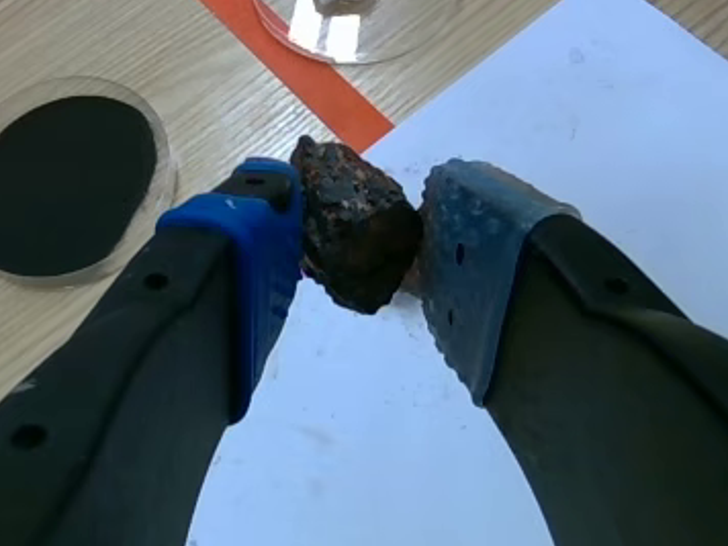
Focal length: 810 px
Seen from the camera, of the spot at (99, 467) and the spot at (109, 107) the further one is the spot at (109, 107).
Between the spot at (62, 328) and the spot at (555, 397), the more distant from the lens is the spot at (62, 328).
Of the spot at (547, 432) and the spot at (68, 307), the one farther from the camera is the spot at (68, 307).
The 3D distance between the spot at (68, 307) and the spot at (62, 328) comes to 8 millimetres.
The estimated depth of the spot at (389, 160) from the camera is 312 millimetres.
